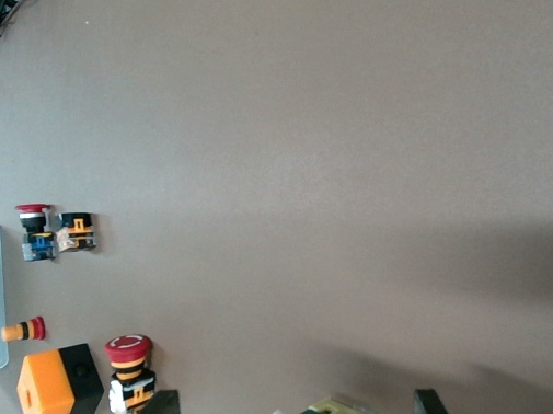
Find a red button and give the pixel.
(131, 372)
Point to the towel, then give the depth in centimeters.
I can't tell, because I don't see any towel.
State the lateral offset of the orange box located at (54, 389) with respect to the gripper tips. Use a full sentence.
The lateral shift required before the jaws line up with the orange box located at (54, 389) is 28.9 cm left.
